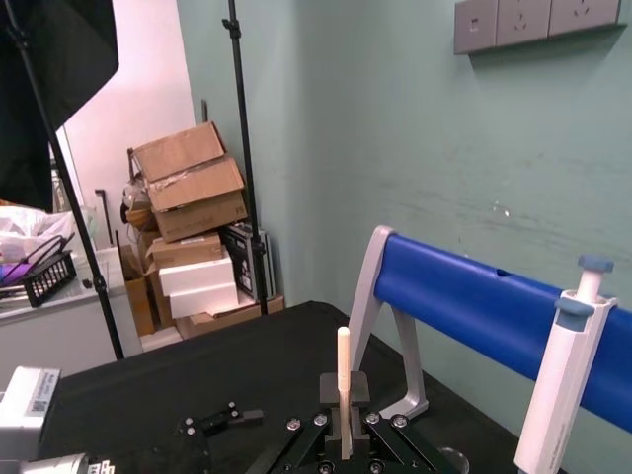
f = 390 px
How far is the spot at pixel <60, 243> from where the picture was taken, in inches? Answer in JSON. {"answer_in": 43.3}
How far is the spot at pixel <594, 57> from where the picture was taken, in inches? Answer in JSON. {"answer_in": 22.1}
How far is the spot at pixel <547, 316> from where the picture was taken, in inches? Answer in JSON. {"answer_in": 10.8}
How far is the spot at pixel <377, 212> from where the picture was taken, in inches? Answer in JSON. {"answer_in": 42.2}
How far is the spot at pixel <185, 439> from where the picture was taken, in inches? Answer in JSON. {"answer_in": 13.6}
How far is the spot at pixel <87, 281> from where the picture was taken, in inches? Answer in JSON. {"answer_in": 39.0}
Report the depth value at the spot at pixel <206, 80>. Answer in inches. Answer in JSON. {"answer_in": 84.1}
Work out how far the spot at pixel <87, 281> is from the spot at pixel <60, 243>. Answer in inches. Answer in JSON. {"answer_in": 8.1}
